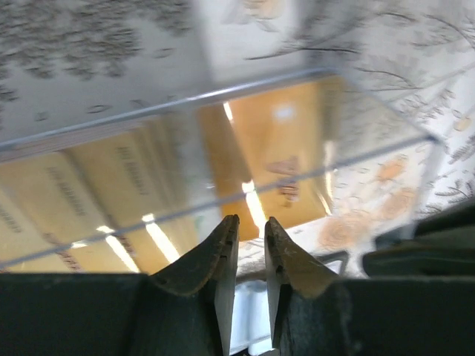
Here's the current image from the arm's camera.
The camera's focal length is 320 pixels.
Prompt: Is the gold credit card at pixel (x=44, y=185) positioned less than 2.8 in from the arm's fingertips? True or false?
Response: false

